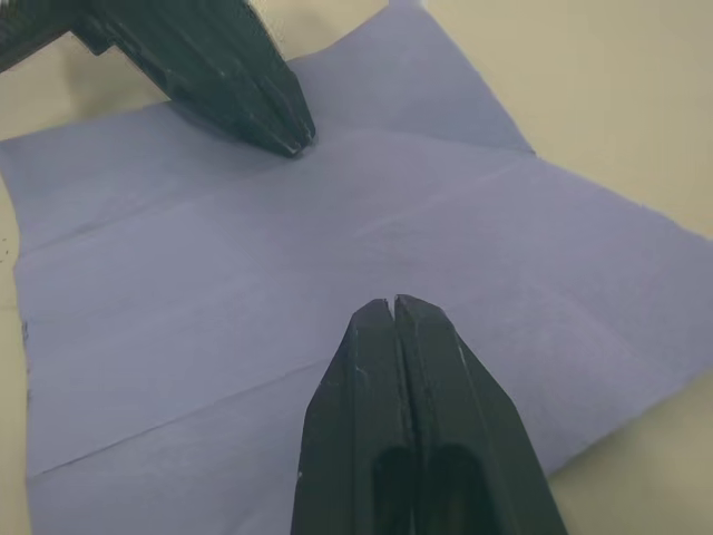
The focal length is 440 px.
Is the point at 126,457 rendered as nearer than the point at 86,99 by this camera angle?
Yes

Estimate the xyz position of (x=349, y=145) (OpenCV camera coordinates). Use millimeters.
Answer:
(-3, -37, 135)

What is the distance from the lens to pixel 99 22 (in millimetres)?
112

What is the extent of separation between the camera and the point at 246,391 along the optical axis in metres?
0.095

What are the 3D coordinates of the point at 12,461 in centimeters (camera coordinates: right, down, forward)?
(-7.3, 4.2, 9.0)

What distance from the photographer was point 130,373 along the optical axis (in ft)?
0.321

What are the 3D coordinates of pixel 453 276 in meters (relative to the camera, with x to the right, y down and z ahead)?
(0.024, 0.003, 0.109)

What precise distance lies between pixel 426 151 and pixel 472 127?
1.7 cm

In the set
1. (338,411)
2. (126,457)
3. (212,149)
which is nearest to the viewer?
(338,411)

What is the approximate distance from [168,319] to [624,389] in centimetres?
10.3

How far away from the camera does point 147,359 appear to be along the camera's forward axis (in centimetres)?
9.9

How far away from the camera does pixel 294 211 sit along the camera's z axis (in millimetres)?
122

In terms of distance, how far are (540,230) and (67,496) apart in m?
0.123

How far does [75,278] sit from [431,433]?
0.104 m

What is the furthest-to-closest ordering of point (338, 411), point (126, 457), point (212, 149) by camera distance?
point (212, 149) → point (126, 457) → point (338, 411)

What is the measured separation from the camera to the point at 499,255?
0.364 ft

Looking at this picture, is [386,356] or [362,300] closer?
[386,356]

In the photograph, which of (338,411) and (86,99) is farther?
(86,99)

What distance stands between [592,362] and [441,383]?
48mm

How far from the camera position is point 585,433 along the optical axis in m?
0.085

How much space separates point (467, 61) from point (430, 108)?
0.026m

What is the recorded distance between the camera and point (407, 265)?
4.39 inches

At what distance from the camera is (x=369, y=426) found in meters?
0.059
